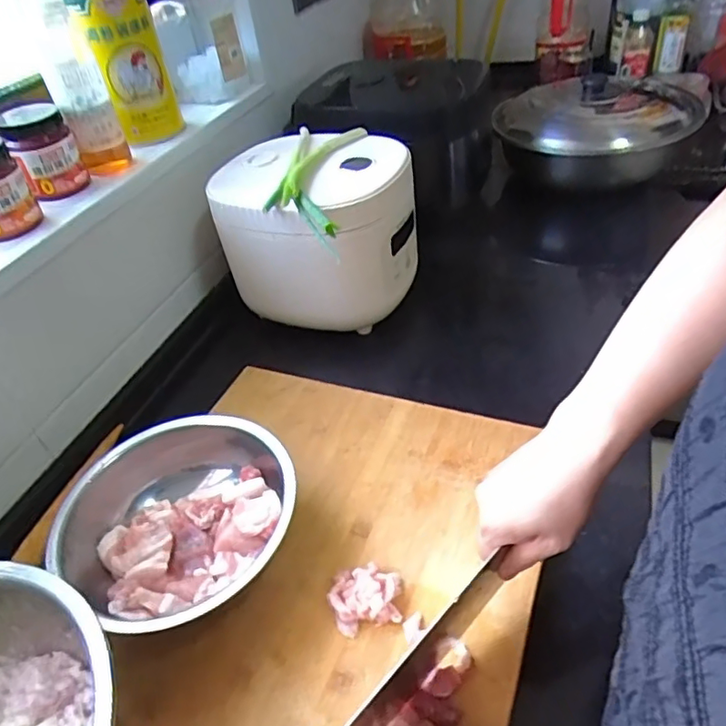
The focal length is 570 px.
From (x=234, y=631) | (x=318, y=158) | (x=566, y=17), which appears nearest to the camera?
(x=234, y=631)

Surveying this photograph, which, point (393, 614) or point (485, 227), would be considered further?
point (485, 227)

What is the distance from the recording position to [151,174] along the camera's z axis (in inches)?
25.61

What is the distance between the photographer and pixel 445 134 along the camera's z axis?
76.5 cm

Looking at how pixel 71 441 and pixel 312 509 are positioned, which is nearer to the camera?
pixel 312 509

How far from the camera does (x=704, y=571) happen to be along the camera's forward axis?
19.2 centimetres

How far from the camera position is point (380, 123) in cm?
73.8

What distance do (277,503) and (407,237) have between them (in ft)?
1.176

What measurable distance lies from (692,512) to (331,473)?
38.5 cm

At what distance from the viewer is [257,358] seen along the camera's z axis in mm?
847

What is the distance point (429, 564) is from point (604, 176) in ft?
2.314

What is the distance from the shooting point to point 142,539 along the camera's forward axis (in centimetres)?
49.0

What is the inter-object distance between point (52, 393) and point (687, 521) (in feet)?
1.977

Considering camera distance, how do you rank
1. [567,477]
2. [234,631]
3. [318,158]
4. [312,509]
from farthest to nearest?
1. [318,158]
2. [312,509]
3. [234,631]
4. [567,477]

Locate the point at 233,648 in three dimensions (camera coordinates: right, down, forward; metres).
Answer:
(-0.103, 0.227, 0.450)

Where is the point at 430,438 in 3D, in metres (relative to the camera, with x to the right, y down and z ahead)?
(0.069, 0.078, 0.580)

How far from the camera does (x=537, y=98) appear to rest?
0.971 m

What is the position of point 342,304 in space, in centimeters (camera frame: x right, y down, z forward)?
(-2.5, -7.0, 67.8)

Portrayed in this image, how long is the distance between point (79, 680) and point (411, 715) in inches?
9.42

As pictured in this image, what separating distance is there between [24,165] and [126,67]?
0.181 meters

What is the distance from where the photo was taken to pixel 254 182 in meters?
0.663

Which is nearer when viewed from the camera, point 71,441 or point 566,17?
point 71,441

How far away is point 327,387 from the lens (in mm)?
647
